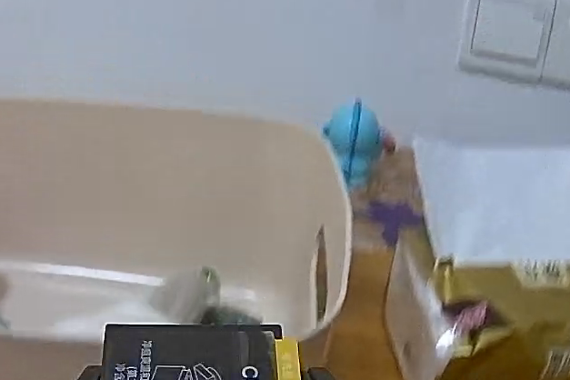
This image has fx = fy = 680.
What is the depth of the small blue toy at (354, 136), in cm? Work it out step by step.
Actual size ≈ 6.3 cm
Opposite edges: (341, 105), (371, 173)
Size in the image = √((371 - 341)² + (173 - 105)²) = 74 px
Distance from the camera = focal length · actual size / size in the image = 680 · 6.3 / 74 = 57.9 cm
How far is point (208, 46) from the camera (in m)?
0.625
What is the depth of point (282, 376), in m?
0.125
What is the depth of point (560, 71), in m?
0.584
